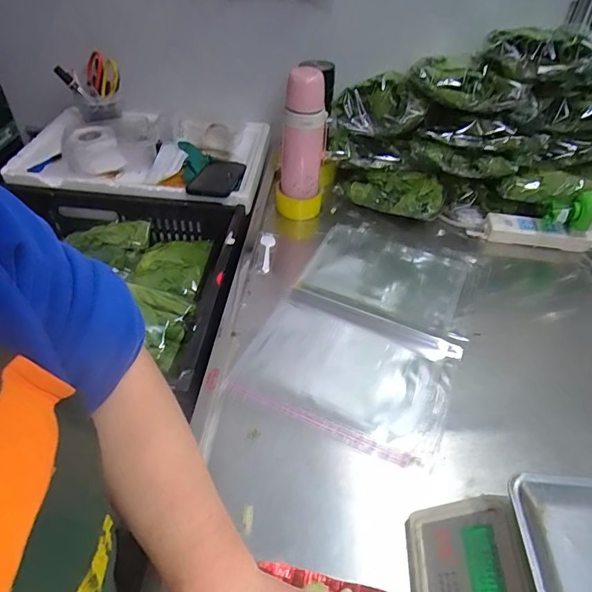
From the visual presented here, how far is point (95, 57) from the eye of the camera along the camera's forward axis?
2.849ft

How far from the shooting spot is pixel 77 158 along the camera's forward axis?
0.831 m

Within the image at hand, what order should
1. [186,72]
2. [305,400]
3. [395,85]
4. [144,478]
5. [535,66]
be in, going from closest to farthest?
1. [144,478]
2. [305,400]
3. [535,66]
4. [395,85]
5. [186,72]

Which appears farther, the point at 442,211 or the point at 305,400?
the point at 442,211

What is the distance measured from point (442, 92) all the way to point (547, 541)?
25.12 inches

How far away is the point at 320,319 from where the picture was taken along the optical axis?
0.629m

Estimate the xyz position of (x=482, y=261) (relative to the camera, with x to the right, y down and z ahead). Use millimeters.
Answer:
(361, -68, 865)

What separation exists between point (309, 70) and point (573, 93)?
447mm

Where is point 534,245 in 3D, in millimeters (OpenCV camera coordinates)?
(434, -91, 810)

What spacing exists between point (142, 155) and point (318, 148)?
0.361 metres

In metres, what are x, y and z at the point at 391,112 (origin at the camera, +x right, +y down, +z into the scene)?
(0.167, -0.323, 0.786)

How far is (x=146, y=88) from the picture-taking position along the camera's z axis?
92.1 cm

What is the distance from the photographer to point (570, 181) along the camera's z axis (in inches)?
29.98

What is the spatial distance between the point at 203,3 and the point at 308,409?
727mm

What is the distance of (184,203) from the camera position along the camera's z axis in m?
0.789

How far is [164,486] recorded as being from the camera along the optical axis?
32.2 centimetres

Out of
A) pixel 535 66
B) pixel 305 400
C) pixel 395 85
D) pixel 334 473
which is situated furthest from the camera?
pixel 395 85

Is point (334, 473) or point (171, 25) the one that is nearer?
point (334, 473)

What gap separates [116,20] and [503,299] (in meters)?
1.012

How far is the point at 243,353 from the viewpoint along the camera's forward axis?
58.9cm

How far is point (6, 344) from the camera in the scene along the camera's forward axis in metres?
0.216

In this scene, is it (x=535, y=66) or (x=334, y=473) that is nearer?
(x=334, y=473)

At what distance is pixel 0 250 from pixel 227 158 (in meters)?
0.746
